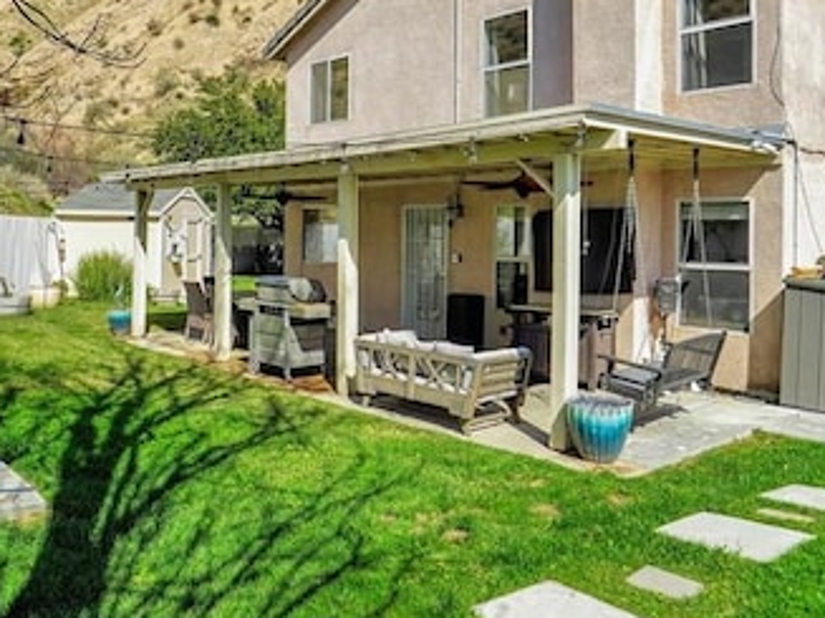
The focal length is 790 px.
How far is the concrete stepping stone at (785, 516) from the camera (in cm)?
557.4
